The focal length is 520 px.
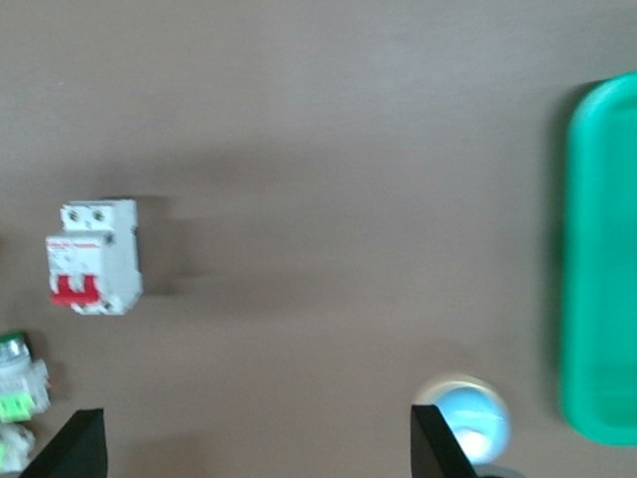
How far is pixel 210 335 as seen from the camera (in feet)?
1.346

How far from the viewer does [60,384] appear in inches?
16.68

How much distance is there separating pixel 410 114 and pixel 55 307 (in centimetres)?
31.4

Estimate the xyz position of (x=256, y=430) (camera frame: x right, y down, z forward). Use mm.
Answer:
(-52, 158, 430)

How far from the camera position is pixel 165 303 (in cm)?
40.5

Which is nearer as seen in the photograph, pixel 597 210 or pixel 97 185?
pixel 597 210

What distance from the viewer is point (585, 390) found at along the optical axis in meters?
0.387

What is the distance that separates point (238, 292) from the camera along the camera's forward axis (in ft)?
1.317

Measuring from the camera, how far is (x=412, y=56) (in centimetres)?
35.8

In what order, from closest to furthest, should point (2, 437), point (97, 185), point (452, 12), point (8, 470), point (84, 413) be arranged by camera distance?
point (84, 413) < point (452, 12) < point (97, 185) < point (2, 437) < point (8, 470)

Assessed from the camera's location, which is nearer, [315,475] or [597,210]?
[597,210]

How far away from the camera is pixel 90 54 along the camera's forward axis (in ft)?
1.181

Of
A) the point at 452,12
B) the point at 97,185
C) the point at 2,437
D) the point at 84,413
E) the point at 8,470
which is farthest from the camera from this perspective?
the point at 8,470

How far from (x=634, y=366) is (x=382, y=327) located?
0.195 metres

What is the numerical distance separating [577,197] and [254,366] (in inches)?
10.50

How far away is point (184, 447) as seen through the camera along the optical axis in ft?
1.428

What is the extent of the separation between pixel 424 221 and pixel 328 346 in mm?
122

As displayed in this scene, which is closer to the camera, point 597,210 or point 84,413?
point 84,413

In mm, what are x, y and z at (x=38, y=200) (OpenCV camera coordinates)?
(-216, -30, 387)

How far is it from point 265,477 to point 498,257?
0.264 m

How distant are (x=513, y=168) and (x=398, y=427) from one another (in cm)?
22.3

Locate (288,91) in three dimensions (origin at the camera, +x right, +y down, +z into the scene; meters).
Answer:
(-0.022, -0.105, 0.365)

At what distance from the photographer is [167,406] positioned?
42.6cm
